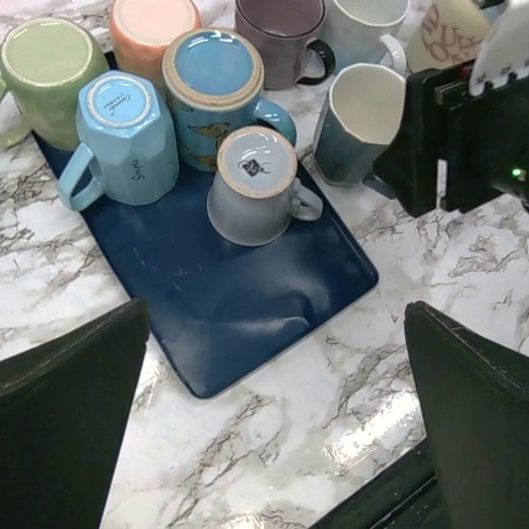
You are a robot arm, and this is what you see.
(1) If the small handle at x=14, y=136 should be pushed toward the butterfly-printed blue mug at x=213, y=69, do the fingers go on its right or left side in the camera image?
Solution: left
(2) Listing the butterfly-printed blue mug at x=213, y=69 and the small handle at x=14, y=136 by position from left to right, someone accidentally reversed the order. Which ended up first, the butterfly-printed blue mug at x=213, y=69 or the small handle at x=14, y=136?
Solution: the butterfly-printed blue mug
